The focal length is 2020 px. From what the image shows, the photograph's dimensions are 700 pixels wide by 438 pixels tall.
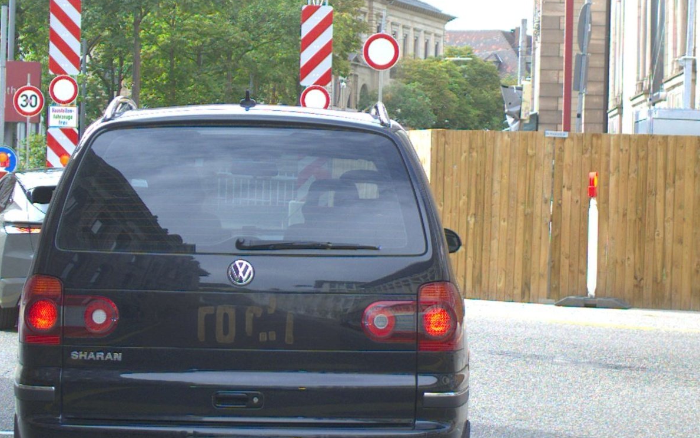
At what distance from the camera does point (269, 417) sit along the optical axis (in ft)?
23.0

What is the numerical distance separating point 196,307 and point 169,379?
0.27m

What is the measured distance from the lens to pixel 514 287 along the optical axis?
78.3 ft

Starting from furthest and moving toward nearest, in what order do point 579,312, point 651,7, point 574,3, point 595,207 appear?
point 574,3 → point 651,7 → point 595,207 → point 579,312

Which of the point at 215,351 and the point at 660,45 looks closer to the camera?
the point at 215,351

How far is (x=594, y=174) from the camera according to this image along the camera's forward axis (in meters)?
23.5

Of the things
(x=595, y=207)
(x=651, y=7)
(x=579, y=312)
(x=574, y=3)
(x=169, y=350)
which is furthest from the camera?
(x=574, y=3)

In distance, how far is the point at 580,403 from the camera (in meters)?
13.6

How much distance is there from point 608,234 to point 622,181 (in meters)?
0.68

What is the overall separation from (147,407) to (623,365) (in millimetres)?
9786

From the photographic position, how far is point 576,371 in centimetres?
1574

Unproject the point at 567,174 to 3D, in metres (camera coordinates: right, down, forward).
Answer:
(2.54, -0.51, 23.58)

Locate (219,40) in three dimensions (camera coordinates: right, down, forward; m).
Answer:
(-4.30, -5.80, 66.18)

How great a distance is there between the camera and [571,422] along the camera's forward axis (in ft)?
40.7

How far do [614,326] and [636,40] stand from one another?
3393cm

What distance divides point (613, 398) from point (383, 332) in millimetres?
7242

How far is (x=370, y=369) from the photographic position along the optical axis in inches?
275

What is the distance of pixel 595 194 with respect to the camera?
23.5m

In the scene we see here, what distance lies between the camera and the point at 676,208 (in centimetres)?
2326

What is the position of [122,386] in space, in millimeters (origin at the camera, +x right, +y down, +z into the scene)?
(-787, 574, 6969)

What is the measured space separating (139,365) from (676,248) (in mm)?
16835

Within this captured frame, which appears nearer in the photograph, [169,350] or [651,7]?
[169,350]

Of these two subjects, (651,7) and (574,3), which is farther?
(574,3)
